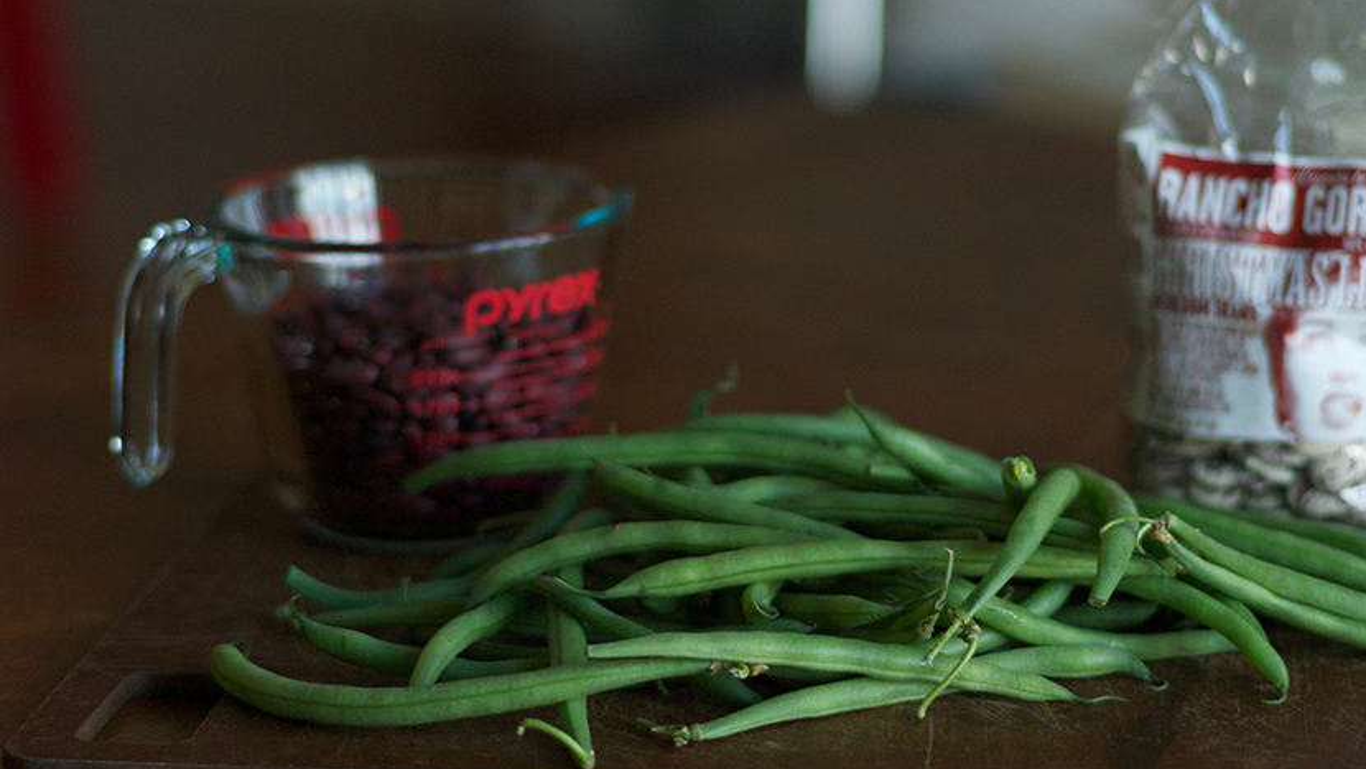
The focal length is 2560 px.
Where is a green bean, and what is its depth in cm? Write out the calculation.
Position in the image: (845, 563)
Edges: (603, 593), (1156, 568)
Size in the image = √((1156 - 603)² + (593 - 568)²) = 554 px
Physical size ≈ 13.4 cm
Depth = focal length · physical size / size in the image = 2560 · 13.4 / 554 = 61.9 cm
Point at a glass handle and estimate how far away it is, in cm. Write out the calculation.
Position in the image: (155, 341)
Edges: (129, 480), (181, 219)
Size in the image = √((181 - 129)² + (480 - 219)²) = 266 px
Physical size ≈ 7.3 cm
Depth = focal length · physical size / size in the image = 2560 · 7.3 / 266 = 70.3 cm
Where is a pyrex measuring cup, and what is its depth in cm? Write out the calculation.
Position in the image: (382, 328)
Edges: (116, 377), (609, 293)
Size in the image = √((609 - 116)² + (377 - 293)²) = 500 px
Physical size ≈ 13.8 cm
Depth = focal length · physical size / size in the image = 2560 · 13.8 / 500 = 70.7 cm
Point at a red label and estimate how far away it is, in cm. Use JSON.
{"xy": [1289, 205], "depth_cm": 68.1}
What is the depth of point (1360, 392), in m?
0.683
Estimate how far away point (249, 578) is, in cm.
69.1
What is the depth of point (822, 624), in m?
0.622
